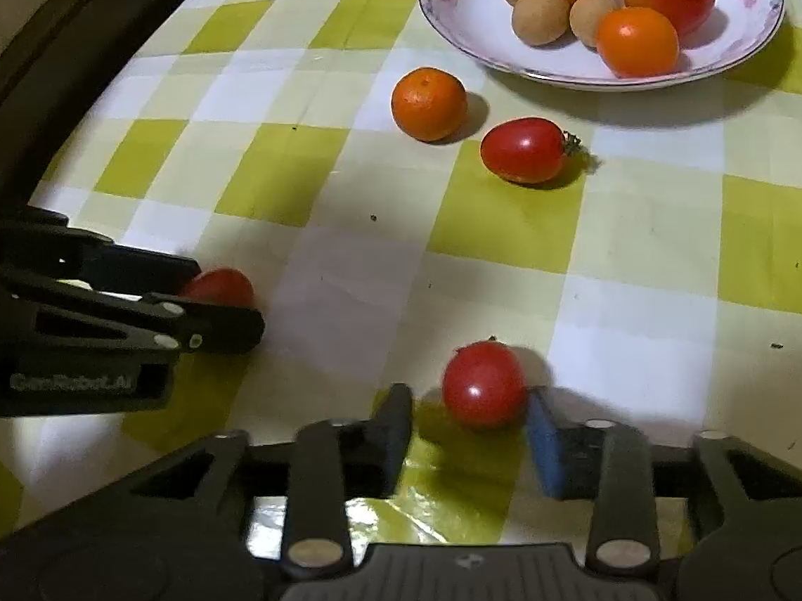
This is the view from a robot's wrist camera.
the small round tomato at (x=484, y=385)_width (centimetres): 2.4
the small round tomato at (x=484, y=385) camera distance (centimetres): 13.7
